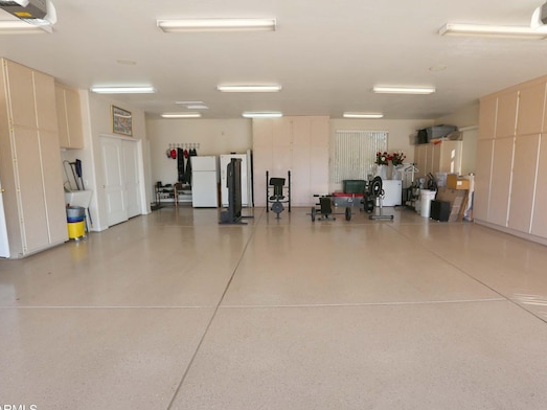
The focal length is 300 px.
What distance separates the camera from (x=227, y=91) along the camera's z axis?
20.9ft

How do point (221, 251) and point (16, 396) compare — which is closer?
point (16, 396)

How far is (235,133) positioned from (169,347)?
29.3 feet

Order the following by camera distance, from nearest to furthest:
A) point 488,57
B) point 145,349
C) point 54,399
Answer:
point 54,399 → point 145,349 → point 488,57

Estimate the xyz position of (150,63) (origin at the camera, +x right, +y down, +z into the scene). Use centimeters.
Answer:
(-183, -212, 474)

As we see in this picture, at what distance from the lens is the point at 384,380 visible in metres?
1.92

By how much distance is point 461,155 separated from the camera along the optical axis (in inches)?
328

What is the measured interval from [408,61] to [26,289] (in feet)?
19.0

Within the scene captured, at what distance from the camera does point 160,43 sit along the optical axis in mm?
3968

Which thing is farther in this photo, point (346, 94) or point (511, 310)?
point (346, 94)

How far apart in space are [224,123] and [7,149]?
255 inches

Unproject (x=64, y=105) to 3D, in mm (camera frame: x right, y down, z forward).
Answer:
(-3969, -1910, 6168)

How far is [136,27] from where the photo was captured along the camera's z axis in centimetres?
353

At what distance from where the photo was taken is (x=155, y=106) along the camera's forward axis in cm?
821

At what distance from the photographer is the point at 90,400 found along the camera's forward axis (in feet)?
6.24

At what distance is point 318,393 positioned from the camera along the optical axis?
1838 mm

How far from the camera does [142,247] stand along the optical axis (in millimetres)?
5439

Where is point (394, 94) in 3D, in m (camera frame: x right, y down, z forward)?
(2.69, -2.44, 6.54)

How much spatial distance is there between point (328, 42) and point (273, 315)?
130 inches

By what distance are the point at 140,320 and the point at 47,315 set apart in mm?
931

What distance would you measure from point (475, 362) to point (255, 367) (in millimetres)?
1550

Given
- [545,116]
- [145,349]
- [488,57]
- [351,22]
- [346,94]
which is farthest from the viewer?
[346,94]

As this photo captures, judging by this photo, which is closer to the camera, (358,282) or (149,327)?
(149,327)
